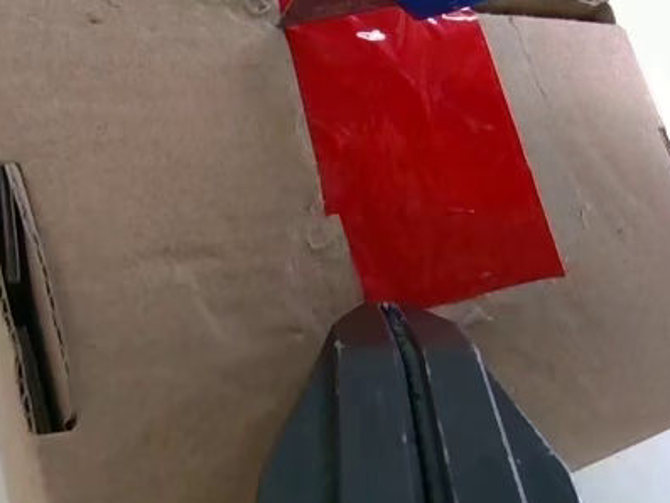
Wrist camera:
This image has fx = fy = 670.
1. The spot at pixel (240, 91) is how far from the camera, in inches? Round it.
Its depth is about 4 inches.
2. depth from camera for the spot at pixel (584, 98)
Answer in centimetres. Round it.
Around 14 centimetres.
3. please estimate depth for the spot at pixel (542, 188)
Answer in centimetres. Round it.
Estimated at 13 centimetres.
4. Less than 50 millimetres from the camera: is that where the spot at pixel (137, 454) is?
no
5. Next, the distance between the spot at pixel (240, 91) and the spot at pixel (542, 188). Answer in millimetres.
59 millimetres
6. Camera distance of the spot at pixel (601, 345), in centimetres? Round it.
12 centimetres, roughly.
